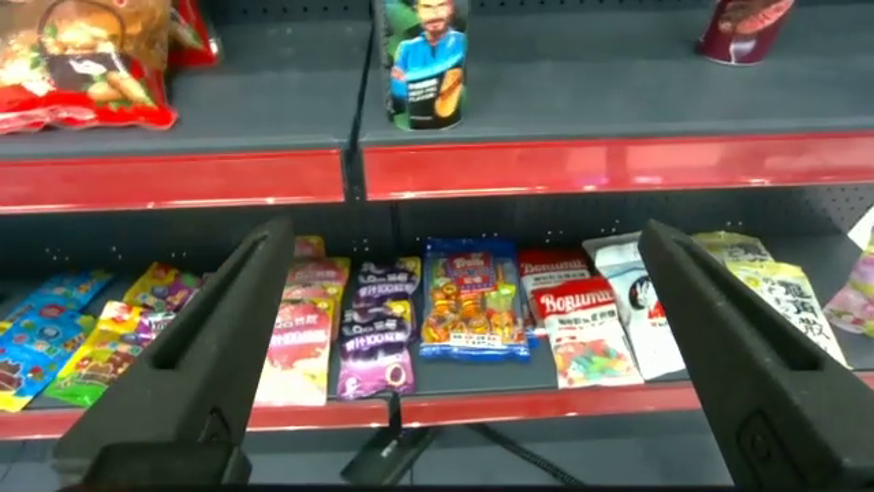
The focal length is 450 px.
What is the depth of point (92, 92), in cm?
35.3
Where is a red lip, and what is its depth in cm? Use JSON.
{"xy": [546, 164], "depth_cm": 33.8}
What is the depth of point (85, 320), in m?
0.74
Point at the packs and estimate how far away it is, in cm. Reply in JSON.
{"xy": [473, 294], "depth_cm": 70.8}
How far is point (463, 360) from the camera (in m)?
0.65
